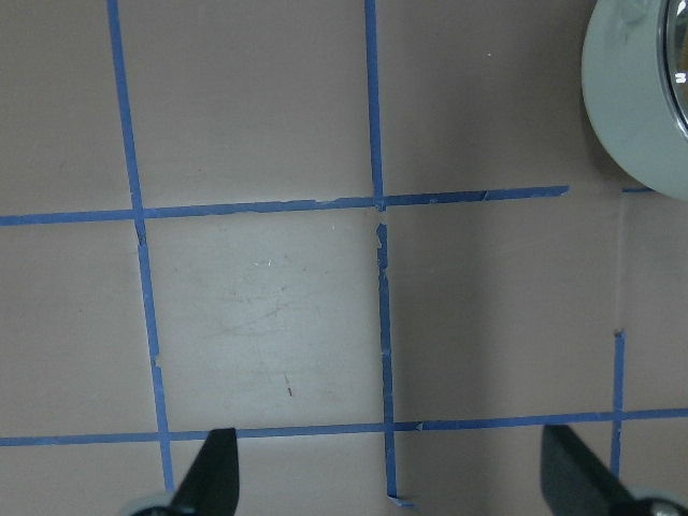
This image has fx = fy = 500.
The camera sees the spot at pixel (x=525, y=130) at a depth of 19 inches.
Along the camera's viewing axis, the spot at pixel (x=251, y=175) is 19 inches out.
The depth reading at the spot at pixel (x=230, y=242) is 19 inches.
